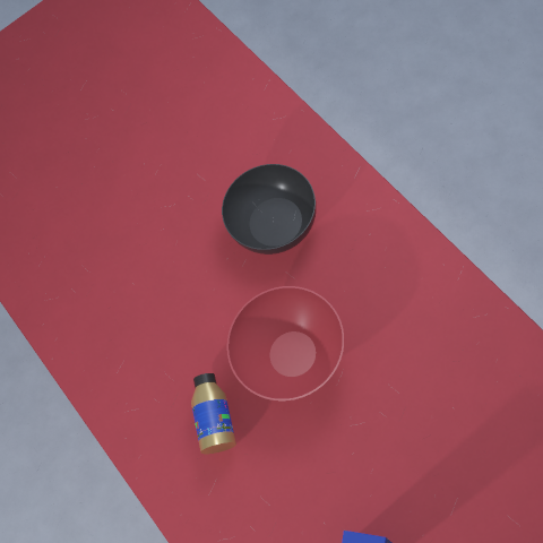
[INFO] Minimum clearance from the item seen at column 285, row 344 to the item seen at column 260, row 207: 2.4 inches
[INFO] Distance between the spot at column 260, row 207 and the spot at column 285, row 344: 8.7 inches
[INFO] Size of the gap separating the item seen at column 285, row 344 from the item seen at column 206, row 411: 1.5 inches
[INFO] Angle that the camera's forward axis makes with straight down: 25°
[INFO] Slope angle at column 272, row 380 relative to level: 46°
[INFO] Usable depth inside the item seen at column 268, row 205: 2.1 inches
